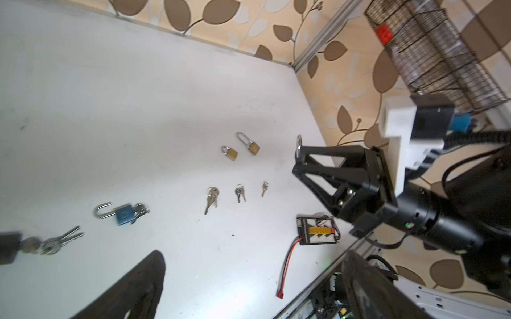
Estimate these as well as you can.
To get the blue padlock seen at (126, 214) over to the brass padlock seen at (252, 146), would it have to go right or left in the image?

Right.

Looking at the blue padlock seen at (126, 214), would the brass padlock seen at (252, 146) have to come closer to the camera or go farther from it to end up there?

Closer.

Toward the brass padlock seen at (252, 146), does the blue padlock seen at (126, 214) need to move up or down in the image?

Up.

